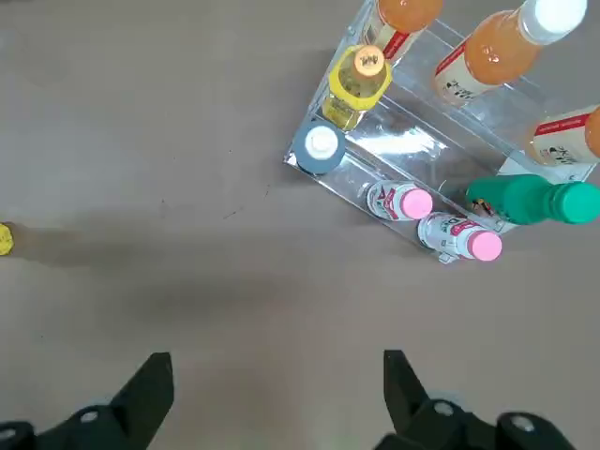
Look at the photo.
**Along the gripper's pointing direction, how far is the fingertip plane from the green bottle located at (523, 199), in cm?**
28.9cm

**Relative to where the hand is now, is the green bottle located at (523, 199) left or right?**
right

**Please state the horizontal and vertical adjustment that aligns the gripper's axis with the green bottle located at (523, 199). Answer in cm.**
right by 27.6cm, up by 5.5cm

